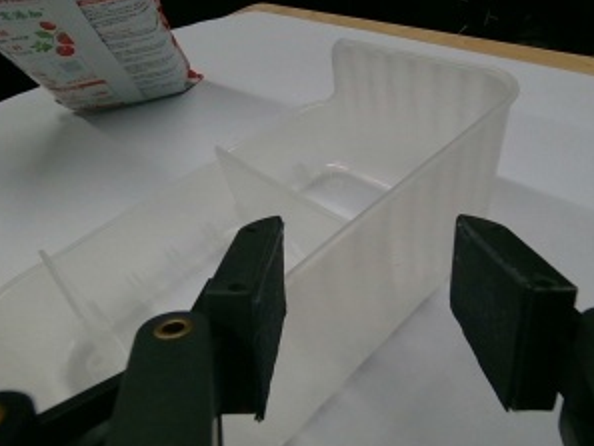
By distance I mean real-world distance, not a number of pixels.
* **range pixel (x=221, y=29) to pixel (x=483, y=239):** 60 cm
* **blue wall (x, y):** not in the image
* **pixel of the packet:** (x=89, y=41)
